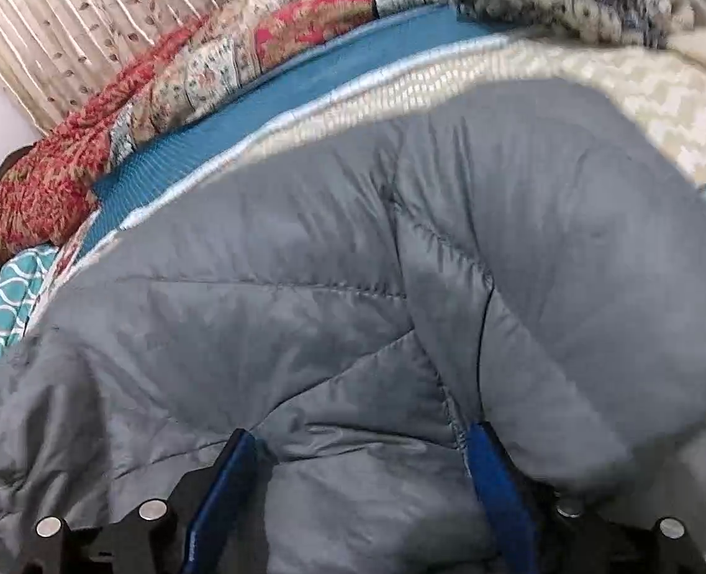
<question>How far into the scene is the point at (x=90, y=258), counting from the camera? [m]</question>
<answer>0.616 m or so.</answer>
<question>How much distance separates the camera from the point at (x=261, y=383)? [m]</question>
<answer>0.123 m, roughly.</answer>
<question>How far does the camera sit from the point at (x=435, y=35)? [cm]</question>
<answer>I'd say 43.2 cm.</answer>
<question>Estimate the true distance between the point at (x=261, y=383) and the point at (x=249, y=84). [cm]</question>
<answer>It's about 71.2 cm.</answer>
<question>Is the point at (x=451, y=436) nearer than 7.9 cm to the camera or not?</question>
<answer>no</answer>
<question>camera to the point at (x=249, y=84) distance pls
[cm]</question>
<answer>It's about 65.8 cm away.</answer>
